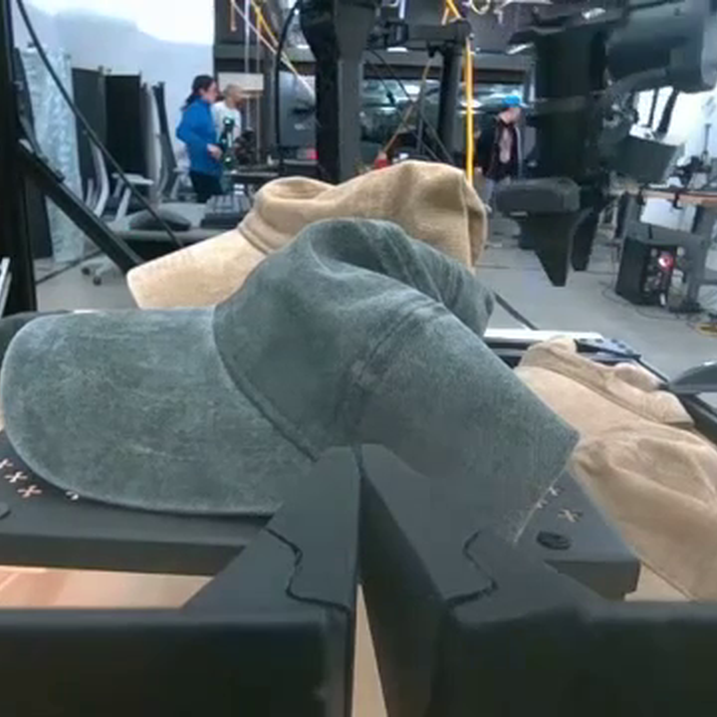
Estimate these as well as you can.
### my fingertips and the tan hat at x=419, y=196, less than 6 inches apart? (Y/N)
N

### whats the distance to the grey hat at x=176, y=407 from the gripper fingers
Give it in inches.
Roughly 4.5 inches.

